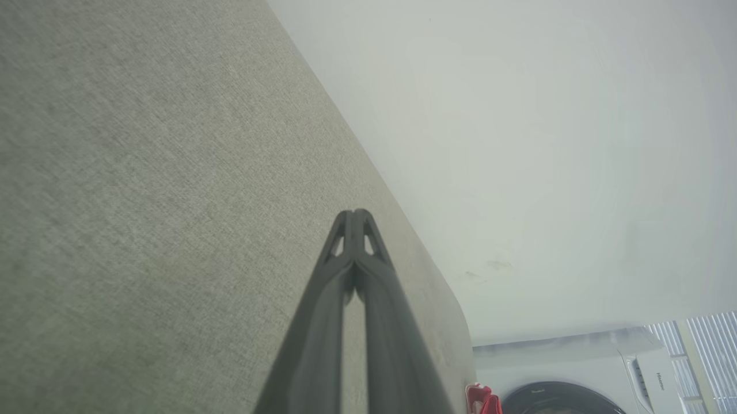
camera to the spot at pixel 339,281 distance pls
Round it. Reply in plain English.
The distance from the camera to the spot at pixel 339,281 is 7 centimetres.

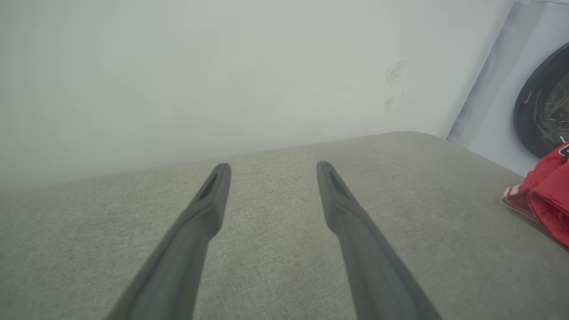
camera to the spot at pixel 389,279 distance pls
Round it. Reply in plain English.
The distance from the camera to the spot at pixel 389,279 is 6 centimetres.

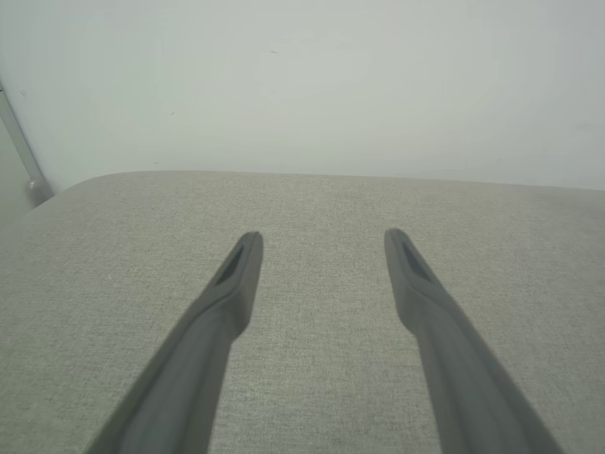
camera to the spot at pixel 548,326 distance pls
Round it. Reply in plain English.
The distance from the camera to the spot at pixel 548,326 is 23 centimetres.

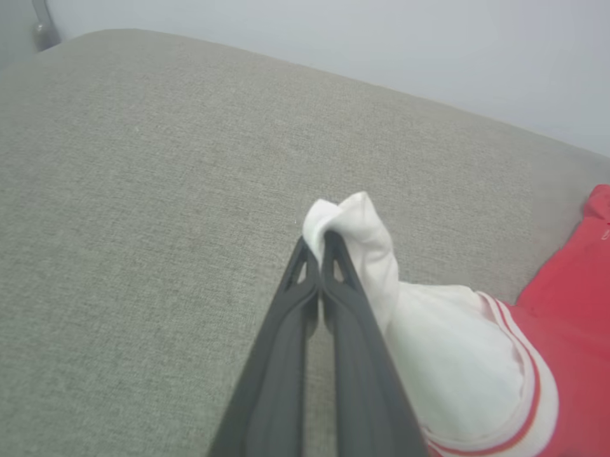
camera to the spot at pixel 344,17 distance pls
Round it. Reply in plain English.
The distance from the camera to the spot at pixel 344,17 is 55 centimetres.

